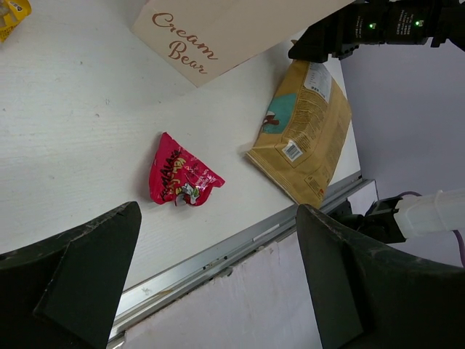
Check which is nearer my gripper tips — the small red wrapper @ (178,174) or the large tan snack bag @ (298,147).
the small red wrapper
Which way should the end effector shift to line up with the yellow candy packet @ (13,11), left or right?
left
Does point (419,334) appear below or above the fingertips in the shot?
below
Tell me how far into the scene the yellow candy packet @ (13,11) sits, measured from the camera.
0.234 meters
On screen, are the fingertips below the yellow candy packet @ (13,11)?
yes
